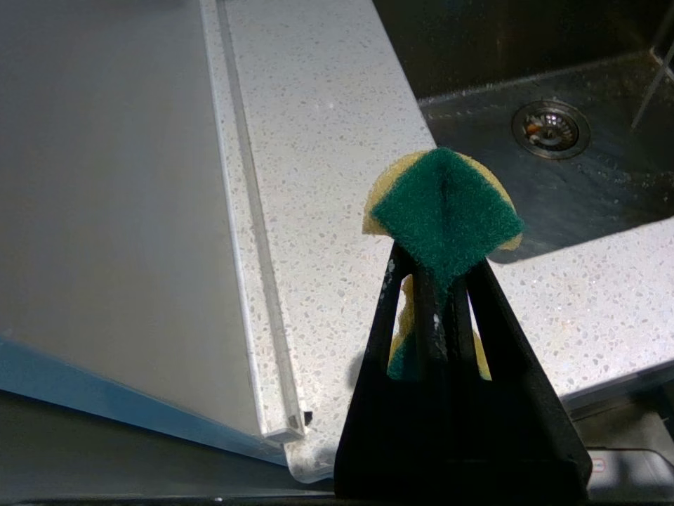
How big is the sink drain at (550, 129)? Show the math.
Actual size ~ 11.8 cm
Endpoints: (514, 117), (588, 142)
Size in the image = sqrt((588 - 514)**2 + (142 - 117)**2) = 78 px
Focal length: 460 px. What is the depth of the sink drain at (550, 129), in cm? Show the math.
Depth = focal length * actual size / size in the image = 460 * 11.8 / 78 = 69.6 cm
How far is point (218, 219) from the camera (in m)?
0.284
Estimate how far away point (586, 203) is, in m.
0.634
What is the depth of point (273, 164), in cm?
38.9
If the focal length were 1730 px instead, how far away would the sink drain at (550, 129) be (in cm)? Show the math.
Depth = focal length * actual size / size in the image = 1730 * 11.8 / 78 = 261.7 cm
